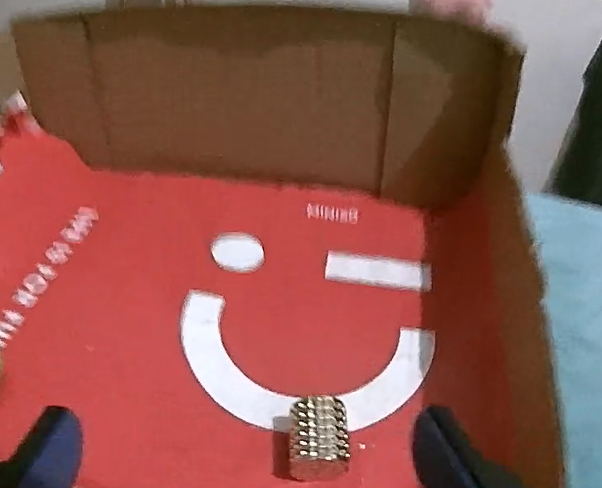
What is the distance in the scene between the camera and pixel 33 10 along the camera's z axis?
1238 mm

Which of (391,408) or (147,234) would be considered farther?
(147,234)

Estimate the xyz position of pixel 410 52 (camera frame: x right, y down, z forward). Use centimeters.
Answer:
(6.9, -11.7, 29.1)

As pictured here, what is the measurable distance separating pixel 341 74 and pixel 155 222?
0.16m

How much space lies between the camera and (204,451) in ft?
0.69

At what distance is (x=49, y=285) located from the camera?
0.29 metres

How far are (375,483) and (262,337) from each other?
99mm

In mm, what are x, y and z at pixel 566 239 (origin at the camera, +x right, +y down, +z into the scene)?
(204, -7, 351)

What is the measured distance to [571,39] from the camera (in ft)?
3.69

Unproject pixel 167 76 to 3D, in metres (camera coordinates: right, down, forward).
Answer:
(-0.091, -0.118, 0.333)

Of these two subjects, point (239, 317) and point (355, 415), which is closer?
point (355, 415)

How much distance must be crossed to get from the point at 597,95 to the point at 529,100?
19.8 cm

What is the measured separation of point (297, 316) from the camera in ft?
0.92

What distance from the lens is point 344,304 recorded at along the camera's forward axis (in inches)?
11.32

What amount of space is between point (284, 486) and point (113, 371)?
105mm

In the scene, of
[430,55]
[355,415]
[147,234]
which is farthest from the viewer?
[147,234]

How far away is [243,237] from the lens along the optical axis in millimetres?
327

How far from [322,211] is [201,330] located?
5.11 inches

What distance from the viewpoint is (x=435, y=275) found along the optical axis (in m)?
0.30

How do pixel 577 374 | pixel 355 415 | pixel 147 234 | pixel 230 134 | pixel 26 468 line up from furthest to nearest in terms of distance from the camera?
pixel 230 134, pixel 147 234, pixel 577 374, pixel 355 415, pixel 26 468

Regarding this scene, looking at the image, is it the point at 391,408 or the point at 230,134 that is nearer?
the point at 391,408

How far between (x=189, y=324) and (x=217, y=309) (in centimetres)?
1.9

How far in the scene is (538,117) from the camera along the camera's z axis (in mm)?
1283
